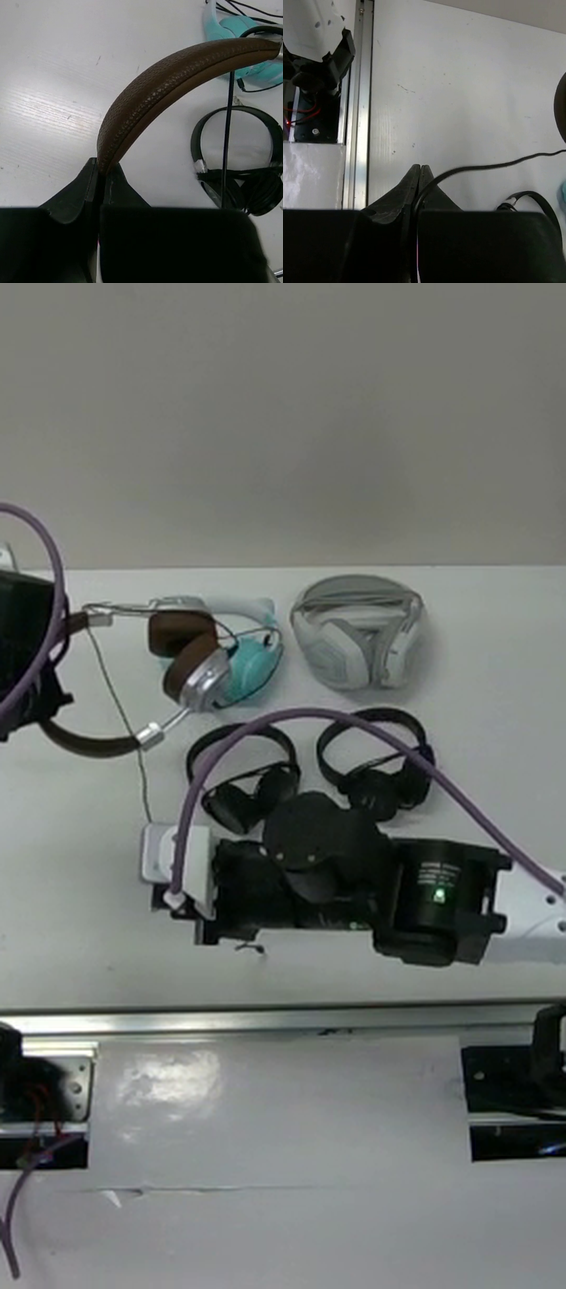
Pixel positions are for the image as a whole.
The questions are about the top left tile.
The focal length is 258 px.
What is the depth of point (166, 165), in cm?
41.5
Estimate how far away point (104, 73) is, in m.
0.409
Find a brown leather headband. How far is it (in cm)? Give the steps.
Position in the image: (167, 81)
Opposite edges: (97, 140), (247, 37)
Span in pixels = sqrt((247 - 97)^2 + (140 - 37)^2) = 182 px
Actual span: about 7.9 cm
Distance = focal length * actual span / span in pixels = 258 * 7.9 / 182 = 11.2 cm
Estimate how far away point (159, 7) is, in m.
0.412
